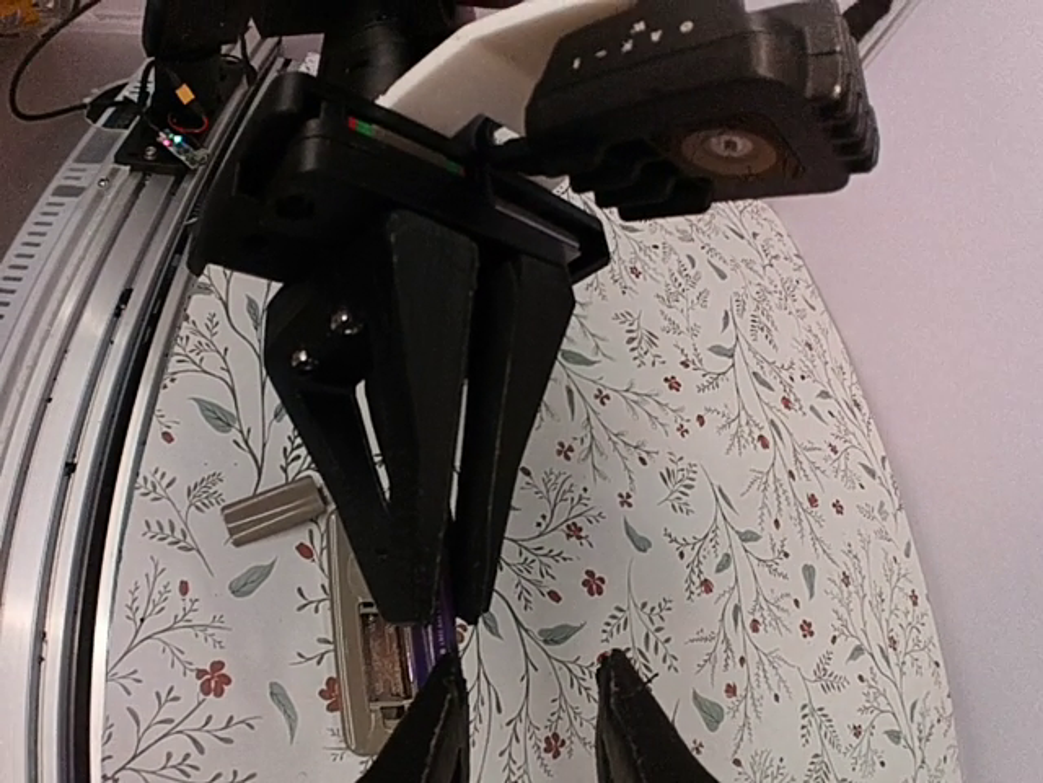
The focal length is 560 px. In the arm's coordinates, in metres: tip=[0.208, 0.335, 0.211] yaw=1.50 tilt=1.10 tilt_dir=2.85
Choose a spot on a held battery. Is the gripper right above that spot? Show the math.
Held battery: at (427, 627)
Going straight down, the gripper lands at: (380, 703)
Offset right in the image ≈ -0.016 m (as if seen from straight overhead; perspective puts the point's pixel right of the landing spot)
Offset up in the image ≈ 0.011 m
Image right, in the arm's axes = (cos(yaw), sin(yaw)) = (cos(1.50), sin(1.50)) = (0.071, 0.997)
Image up, in the arm's axes = (-sin(yaw), cos(yaw)) = (-0.997, 0.071)
Move = offset right × image right + offset up × image up = -0.016 × (0.071, 0.997) + 0.011 × (-0.997, 0.071) = (-0.012, -0.015) m
New position = tip + move = (0.208, 0.335) + (-0.012, -0.015) = (0.196, 0.320) m
Distance to move = √((-0.012)² + (-0.015)²) = 0.019 m
Lined up (within 0.02 m)? 0.019 < 0.02, so yes
